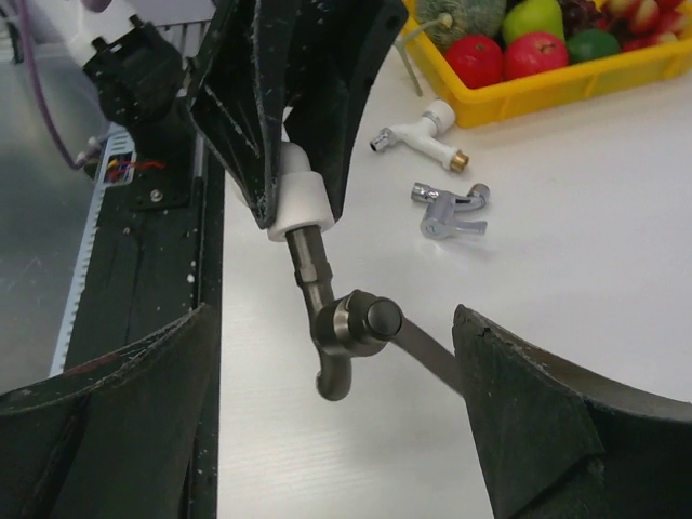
In a depth map where nearer surfaces are rendered brighter, which of the white plastic elbow fitting near (x=418, y=134) or the small white fitting near (x=304, y=202) would appear darker?
Answer: the white plastic elbow fitting
If the camera were focused on the small white fitting near (x=304, y=202), would switching to the white plastic elbow fitting near (x=418, y=134) mean focusing farther away?
Answer: yes
